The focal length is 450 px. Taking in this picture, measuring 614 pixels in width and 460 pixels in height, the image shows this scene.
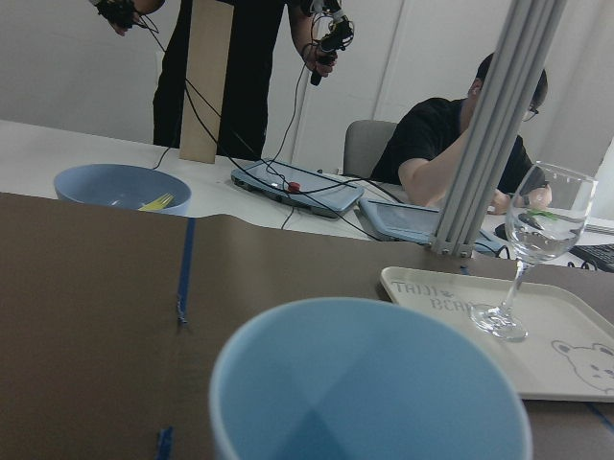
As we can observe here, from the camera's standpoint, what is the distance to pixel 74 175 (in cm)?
69.1

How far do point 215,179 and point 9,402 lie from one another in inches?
32.34

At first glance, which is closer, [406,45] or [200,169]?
[200,169]

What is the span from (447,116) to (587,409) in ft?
3.560

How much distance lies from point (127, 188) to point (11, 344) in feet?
1.478

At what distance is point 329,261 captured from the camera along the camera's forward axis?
1.952ft

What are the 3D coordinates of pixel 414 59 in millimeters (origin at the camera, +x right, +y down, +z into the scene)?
(589, -950, 2451)

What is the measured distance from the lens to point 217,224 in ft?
2.004

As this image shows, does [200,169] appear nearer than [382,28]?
Yes

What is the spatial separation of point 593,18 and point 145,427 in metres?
2.729

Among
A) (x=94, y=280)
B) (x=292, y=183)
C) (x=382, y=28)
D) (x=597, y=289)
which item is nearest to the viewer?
(x=94, y=280)

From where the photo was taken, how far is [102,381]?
1.093 ft

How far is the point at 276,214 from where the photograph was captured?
0.968 m

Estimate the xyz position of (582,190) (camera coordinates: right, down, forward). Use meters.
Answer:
(0.279, -0.043, 0.451)

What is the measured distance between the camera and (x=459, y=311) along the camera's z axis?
1.795 feet

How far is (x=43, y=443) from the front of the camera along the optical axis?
28.0 cm

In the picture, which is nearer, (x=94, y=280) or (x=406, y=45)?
(x=94, y=280)

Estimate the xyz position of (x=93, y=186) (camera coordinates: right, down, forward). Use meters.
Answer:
(-0.347, -0.075, 0.723)

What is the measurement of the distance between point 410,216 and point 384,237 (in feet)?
0.498

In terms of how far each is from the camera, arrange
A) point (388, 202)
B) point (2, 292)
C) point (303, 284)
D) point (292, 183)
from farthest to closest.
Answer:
1. point (388, 202)
2. point (292, 183)
3. point (303, 284)
4. point (2, 292)

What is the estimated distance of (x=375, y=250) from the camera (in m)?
0.659

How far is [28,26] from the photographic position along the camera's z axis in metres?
2.020

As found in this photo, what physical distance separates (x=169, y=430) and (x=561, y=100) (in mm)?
2629
